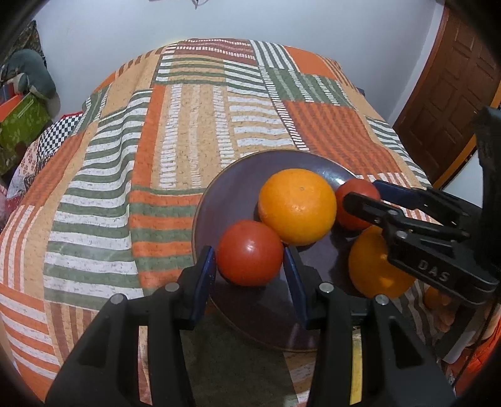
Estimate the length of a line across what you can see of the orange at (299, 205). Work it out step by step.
Physical span ~ 6.1 cm
Edge pixels: (269, 177), (327, 232)
Span in the image = sqrt((327 - 269)**2 + (232 - 177)**2) = 80 px
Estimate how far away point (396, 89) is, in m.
1.255
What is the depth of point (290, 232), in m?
0.132
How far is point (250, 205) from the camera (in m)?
0.171
